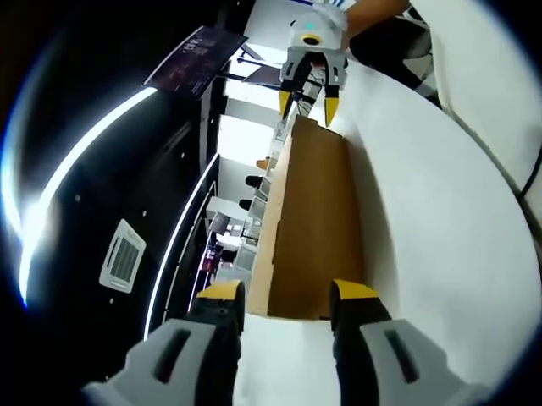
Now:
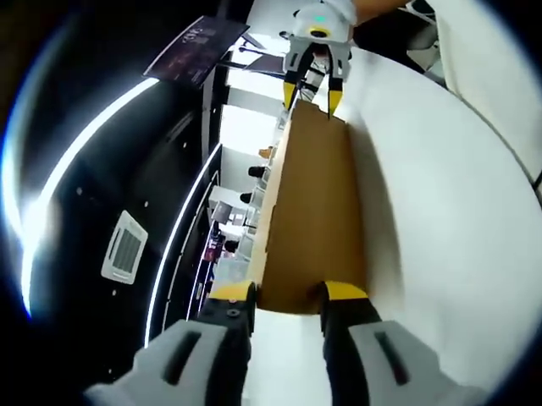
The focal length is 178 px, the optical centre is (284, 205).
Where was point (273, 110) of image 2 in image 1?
[270, 121]
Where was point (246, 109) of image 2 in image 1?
[244, 120]
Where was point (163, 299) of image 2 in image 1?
[160, 309]
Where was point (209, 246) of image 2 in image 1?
[207, 257]
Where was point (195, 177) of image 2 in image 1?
[192, 187]
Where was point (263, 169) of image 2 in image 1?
[261, 179]
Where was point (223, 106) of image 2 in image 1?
[221, 117]
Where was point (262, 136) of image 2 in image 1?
[259, 147]
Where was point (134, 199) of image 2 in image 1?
[132, 208]
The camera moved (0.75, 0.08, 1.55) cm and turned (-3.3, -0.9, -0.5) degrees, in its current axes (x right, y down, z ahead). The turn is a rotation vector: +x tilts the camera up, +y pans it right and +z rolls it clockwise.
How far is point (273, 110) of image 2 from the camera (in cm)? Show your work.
Same point in image 1: (270, 121)
Lens distortion: too large to triangulate
Estimated depth ≈ 454.8 cm
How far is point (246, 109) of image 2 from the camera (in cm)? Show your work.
Same point in image 1: (244, 120)
Lens distortion: too large to triangulate
Estimated depth ≈ 460.4 cm
